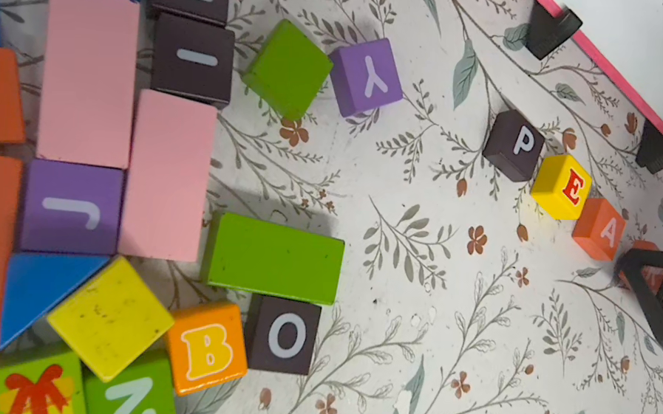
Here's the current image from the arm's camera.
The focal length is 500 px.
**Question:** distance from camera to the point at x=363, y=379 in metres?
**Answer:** I'd say 0.258 meters.

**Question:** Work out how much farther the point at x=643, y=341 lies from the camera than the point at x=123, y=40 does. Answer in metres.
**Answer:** The point at x=643, y=341 is 0.171 meters farther back.

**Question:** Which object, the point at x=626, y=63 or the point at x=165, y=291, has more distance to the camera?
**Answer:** The more distant is the point at x=626, y=63.

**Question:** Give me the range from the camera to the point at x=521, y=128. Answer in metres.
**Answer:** Roughly 0.289 meters.

